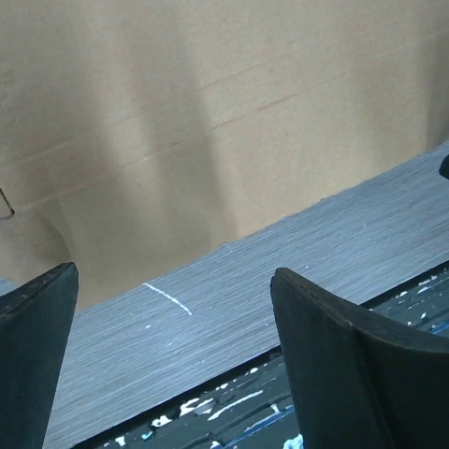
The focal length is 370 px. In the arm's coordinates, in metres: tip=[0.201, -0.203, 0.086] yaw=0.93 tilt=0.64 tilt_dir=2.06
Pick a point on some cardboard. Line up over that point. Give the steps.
Cardboard: pixel (141, 133)
Going straight down, the gripper lands at: (156, 248)
Error right in the image ≈ -0.008 m
Error up in the image ≈ 0.053 m
Image right, in the arm's axes = (cos(yaw), sin(yaw)) = (cos(0.93), sin(0.93)) = (0.598, 0.802)
Image up, in the arm's axes = (-sin(yaw), cos(yaw)) = (-0.802, 0.598)
Move = error right × image right + error up × image up = -0.008 × (0.598, 0.802) + 0.053 × (-0.802, 0.598) = (-0.047, 0.025) m
Target = tip + move = (0.201, -0.203) + (-0.047, 0.025) = (0.154, -0.178) m
Distance to move = √((-0.047)² + 0.025²) = 0.053 m
Lined up already (within 0.02 m)? 0.053 ≥ 0.02, so no
